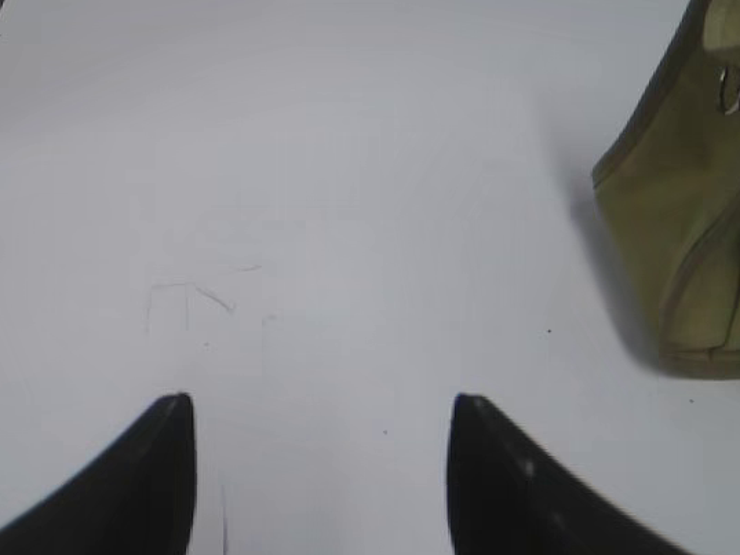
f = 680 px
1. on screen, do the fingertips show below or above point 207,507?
above
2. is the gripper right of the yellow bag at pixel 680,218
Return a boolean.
false
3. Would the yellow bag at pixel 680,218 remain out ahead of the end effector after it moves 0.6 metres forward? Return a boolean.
false
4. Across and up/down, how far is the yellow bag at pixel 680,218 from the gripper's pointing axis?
right by 0.210 metres; down by 0.043 metres
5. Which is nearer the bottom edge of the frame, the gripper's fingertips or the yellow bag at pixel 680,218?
the gripper's fingertips
